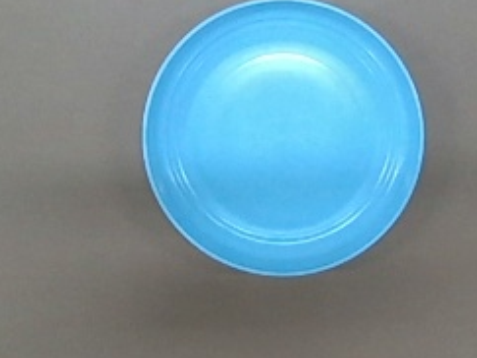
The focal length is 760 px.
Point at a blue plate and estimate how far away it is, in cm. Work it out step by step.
Position in the image: (283, 136)
Edge pixels: (142, 137), (424, 137)
Size in the image = 424 - 142 = 282 px
True size ≈ 19.8 cm
Depth = focal length · true size / size in the image = 760 · 19.8 / 282 = 53.4 cm
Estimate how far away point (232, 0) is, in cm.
54.2
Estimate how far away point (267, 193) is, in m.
0.560
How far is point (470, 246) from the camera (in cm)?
57.4
